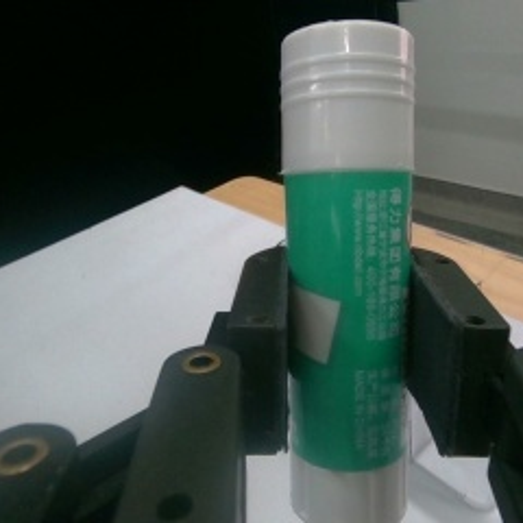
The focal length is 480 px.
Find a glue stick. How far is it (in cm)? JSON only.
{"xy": [347, 59], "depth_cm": 8.5}
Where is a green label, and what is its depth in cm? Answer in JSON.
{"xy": [347, 208], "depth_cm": 8.7}
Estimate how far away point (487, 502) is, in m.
0.220
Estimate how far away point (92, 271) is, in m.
0.444
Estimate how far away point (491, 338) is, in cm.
7.4
